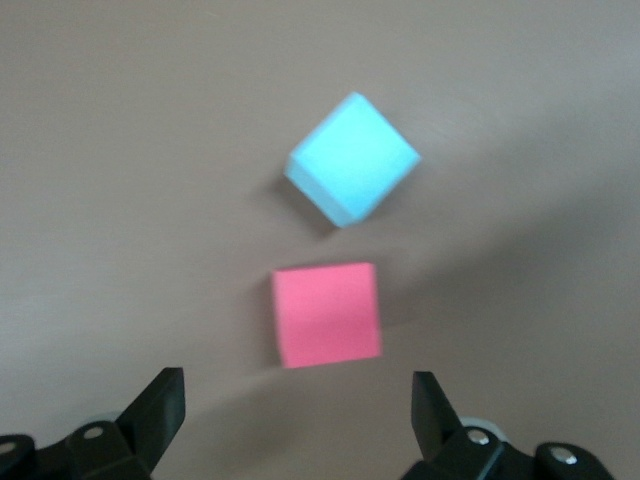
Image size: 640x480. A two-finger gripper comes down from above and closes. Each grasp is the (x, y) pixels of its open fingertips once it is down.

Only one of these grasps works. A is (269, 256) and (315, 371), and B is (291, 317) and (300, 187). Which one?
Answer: A

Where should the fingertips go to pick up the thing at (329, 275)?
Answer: [[259, 315], [378, 301]]

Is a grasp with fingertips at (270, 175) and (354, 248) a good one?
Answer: No

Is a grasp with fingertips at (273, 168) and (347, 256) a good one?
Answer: No

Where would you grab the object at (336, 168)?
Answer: [[306, 126], [385, 206]]

